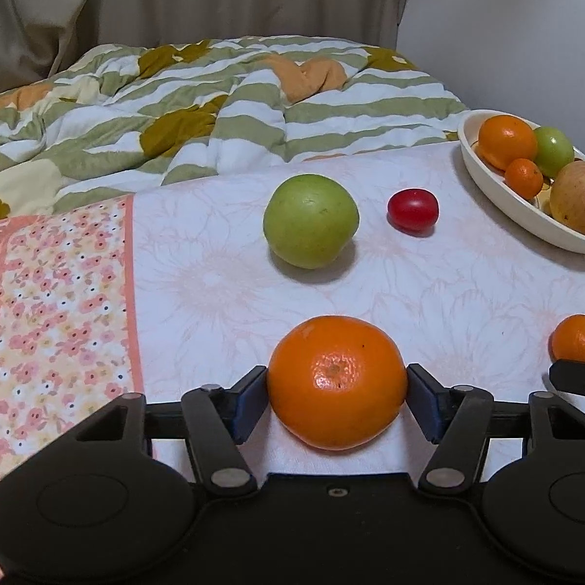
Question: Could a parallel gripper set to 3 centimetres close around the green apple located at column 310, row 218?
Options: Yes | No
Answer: No

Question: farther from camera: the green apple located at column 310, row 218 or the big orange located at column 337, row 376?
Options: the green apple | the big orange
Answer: the green apple

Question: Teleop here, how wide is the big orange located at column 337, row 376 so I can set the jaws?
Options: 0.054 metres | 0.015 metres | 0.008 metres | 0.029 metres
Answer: 0.054 metres

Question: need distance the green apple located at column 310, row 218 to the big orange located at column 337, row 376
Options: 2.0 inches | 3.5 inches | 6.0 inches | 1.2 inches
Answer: 3.5 inches

